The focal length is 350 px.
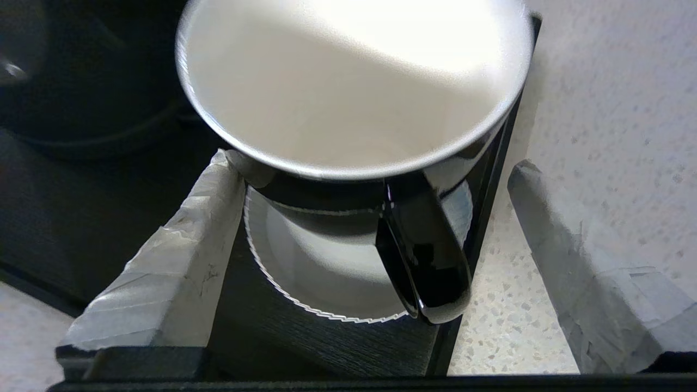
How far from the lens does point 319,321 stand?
0.149m

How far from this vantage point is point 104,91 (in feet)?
0.505

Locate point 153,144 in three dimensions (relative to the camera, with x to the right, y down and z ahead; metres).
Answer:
(-0.104, -0.028, 0.183)

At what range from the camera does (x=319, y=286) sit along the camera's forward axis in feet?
0.513

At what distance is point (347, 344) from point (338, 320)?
10 mm

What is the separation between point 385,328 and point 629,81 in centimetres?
19.6

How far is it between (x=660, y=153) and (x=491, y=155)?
0.088 m

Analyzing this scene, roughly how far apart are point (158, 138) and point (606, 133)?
23.6cm

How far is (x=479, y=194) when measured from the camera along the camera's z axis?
165 millimetres

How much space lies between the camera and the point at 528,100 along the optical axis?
0.197 m

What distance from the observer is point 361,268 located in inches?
6.26

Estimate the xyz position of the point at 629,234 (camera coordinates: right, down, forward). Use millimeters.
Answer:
(132, 17, 165)

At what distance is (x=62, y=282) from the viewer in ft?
0.520

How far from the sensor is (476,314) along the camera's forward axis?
15.0 centimetres

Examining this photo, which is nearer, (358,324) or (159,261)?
(159,261)

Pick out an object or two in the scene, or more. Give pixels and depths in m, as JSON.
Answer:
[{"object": "white saucer", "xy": [321, 272], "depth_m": 0.159}]

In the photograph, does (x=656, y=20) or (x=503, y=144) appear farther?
(x=656, y=20)

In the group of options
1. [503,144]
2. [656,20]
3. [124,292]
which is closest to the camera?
[124,292]
